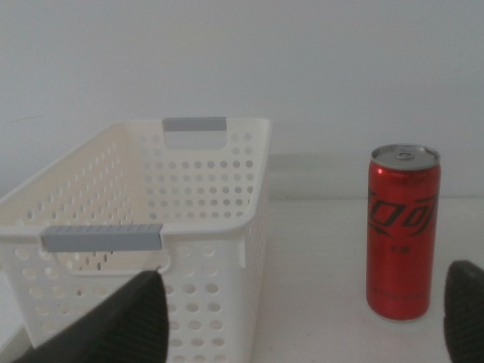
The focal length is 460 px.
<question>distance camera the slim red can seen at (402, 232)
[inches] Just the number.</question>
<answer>13.9</answer>
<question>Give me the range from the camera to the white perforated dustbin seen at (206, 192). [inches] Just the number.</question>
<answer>21.6</answer>
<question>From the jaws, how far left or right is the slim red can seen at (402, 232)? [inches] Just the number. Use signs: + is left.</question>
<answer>-3.3</answer>
